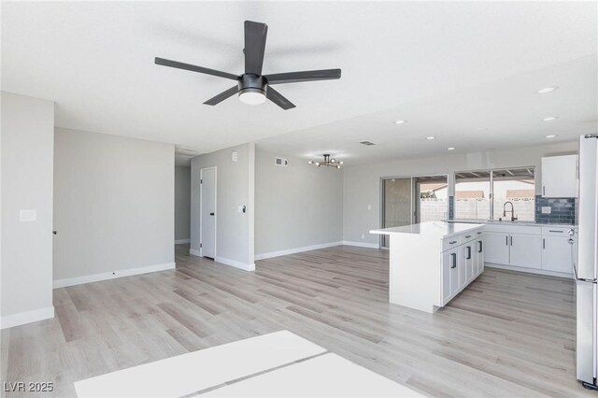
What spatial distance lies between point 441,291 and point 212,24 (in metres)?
3.40

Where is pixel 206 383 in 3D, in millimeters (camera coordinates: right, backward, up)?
(-423, -1311, -848)

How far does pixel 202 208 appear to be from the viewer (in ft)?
21.7

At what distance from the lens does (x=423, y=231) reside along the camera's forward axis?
3.72m

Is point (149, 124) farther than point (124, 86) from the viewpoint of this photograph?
Yes

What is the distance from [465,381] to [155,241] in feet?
16.4

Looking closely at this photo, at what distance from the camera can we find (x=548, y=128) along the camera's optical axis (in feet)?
14.0

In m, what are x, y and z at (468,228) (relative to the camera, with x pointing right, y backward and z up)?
(2.47, -4.16, -0.43)

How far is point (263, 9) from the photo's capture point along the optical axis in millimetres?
1659

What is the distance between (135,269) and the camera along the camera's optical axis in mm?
4953

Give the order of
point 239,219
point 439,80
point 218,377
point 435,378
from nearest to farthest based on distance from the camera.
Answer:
point 218,377
point 435,378
point 439,80
point 239,219

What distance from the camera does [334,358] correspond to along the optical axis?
4.01ft

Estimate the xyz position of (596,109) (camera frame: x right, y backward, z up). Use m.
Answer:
(3.56, -3.41, 1.07)

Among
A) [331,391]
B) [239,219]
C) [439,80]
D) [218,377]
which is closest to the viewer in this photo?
[331,391]

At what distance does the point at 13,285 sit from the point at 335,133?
4391mm

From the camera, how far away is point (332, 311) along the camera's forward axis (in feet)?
11.0

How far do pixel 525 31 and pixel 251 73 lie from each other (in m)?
1.83

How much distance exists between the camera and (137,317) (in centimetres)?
316

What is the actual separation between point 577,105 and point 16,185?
6.17m

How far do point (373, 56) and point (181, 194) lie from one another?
7.94 metres

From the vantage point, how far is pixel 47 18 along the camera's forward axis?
5.71 ft

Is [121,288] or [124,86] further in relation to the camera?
[121,288]

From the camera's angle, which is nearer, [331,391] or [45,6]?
[331,391]
